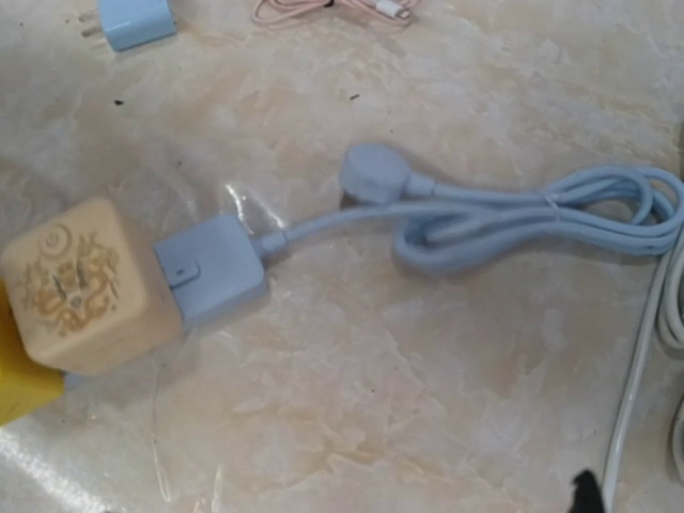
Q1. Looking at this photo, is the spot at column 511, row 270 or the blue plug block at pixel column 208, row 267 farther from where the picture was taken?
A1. The spot at column 511, row 270

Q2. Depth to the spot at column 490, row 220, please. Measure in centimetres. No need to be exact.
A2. About 28 centimetres

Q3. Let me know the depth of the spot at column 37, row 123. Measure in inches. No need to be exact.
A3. About 12 inches

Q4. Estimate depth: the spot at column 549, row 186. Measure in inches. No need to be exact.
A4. About 12 inches

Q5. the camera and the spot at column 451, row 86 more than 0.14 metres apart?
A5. Yes

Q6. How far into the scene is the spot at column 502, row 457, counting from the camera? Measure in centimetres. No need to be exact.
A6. About 28 centimetres

